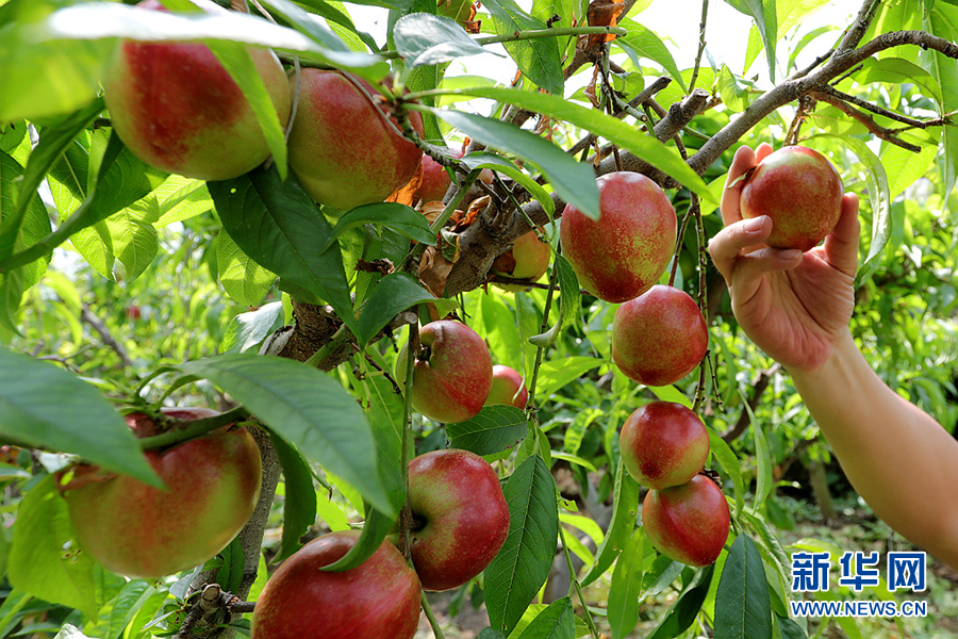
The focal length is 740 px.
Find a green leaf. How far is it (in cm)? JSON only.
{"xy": [599, 128], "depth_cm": 30.8}
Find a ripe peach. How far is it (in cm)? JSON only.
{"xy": [621, 238], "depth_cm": 43.5}
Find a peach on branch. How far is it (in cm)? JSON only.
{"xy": [348, 142], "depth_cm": 33.3}
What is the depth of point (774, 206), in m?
0.579
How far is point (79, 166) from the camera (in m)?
0.419
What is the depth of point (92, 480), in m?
0.305
